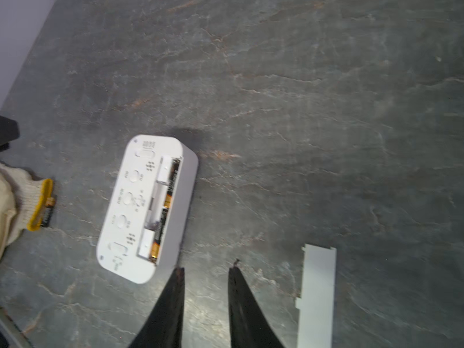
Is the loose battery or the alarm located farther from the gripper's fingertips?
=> the loose battery
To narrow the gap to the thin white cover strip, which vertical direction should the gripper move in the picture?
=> down
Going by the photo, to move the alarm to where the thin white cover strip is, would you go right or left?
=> right
